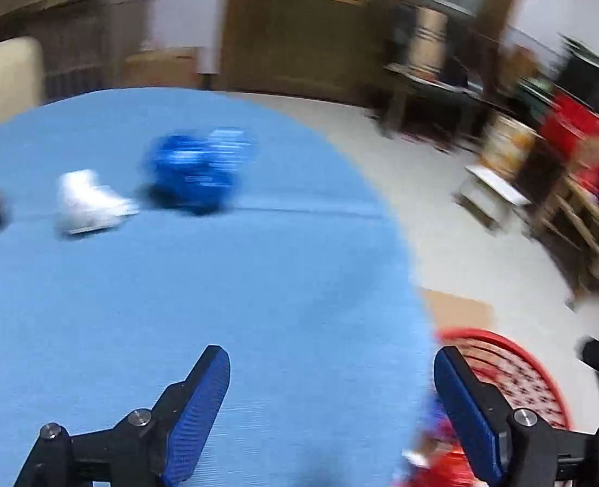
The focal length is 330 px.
From the camera's point of view, is the surface at (x=50, y=164) or the surface at (x=99, y=76) farther away? the surface at (x=99, y=76)
Depth to the surface at (x=90, y=79), please. about 5.2 feet
So how far away from us is the surface at (x=457, y=13) in this picture? about 6.5 feet
